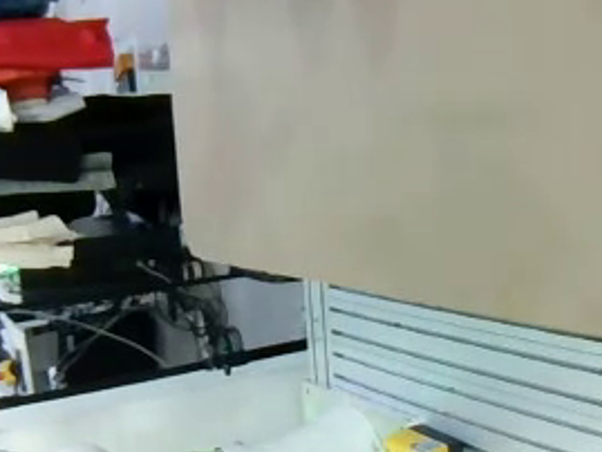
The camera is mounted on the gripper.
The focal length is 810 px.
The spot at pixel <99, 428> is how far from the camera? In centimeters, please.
~128 centimeters
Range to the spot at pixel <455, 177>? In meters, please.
~0.61 meters
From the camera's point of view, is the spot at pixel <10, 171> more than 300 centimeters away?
no
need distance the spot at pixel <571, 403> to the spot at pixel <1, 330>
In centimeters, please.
~308 centimeters
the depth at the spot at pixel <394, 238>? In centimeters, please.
~69 centimeters
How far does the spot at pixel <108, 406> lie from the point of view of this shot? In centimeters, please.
~132 centimeters
